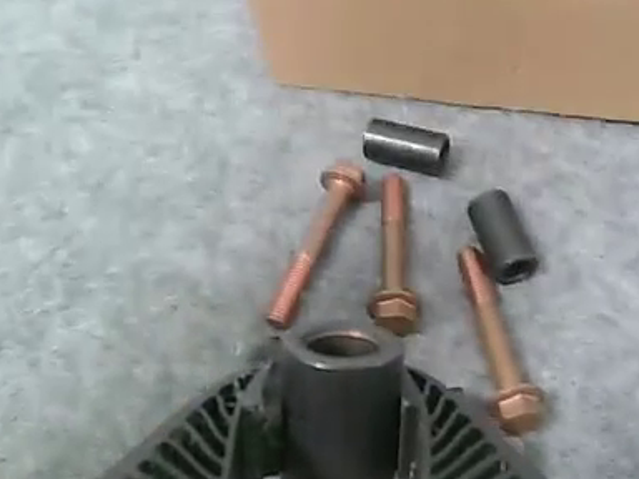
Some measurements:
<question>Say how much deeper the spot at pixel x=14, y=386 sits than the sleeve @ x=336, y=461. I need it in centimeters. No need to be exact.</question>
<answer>Depth difference is 17 cm.</answer>
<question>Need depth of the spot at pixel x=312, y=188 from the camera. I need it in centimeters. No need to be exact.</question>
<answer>Approximately 33 cm.</answer>
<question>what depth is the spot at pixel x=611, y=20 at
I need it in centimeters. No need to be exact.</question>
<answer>The spot at pixel x=611, y=20 sits about 28 cm away.</answer>
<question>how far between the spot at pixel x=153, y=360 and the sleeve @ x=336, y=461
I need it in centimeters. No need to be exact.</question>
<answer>Roughly 18 cm in a straight line.</answer>
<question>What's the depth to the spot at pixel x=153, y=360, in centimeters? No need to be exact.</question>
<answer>The camera is 29 cm from the spot at pixel x=153, y=360.</answer>
